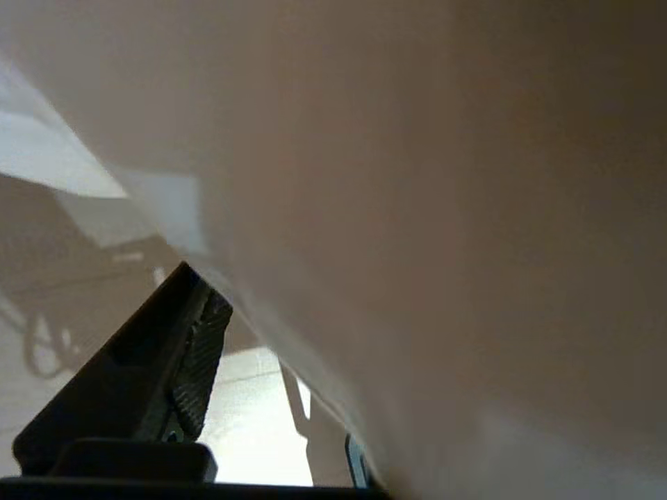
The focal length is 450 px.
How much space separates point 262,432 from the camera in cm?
73.6

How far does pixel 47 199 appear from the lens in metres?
0.674

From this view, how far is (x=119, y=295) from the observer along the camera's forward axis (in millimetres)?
697

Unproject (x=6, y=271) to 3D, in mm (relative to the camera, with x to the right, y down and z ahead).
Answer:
(-468, 31, 679)

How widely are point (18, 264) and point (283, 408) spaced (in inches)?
17.45

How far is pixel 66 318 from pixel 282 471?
1.352ft

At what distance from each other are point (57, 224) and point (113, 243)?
0.261 ft

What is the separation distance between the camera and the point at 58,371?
2.288 ft

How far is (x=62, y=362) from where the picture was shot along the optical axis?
0.697 meters

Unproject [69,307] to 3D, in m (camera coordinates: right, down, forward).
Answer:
(-0.388, 0.086, 0.692)

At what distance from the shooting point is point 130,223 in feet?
2.252

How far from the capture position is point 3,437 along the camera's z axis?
0.699 m

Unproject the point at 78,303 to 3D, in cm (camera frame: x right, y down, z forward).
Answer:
(-37.5, 8.0, 69.2)

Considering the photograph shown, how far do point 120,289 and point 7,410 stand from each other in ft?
0.797

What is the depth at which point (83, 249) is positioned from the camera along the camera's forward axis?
686 millimetres

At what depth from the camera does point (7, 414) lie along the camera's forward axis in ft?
2.288

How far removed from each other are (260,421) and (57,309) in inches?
13.72

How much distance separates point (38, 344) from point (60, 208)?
0.205 metres
